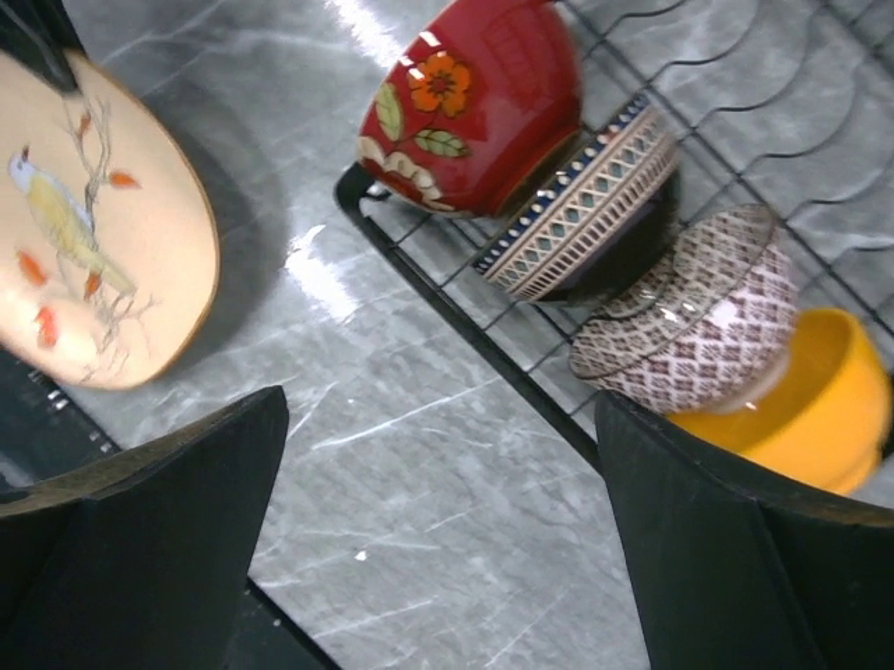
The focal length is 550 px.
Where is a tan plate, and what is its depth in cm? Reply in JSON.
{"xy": [109, 257], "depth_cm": 34.2}
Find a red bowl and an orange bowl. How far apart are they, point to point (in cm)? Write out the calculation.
Red bowl: at (477, 105), depth ≈ 21.4 cm
Orange bowl: at (817, 432), depth ≈ 22.2 cm
Offset across the image ≈ 19.0 cm
Depth offset = 22.2 - 21.4 = 0.8 cm
Distance = √(offset across the image² + depth offset²) = √(19.0² + 0.8²) = 19.0 cm
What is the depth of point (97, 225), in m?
0.336
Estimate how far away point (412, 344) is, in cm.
35.1
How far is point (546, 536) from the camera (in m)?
0.359
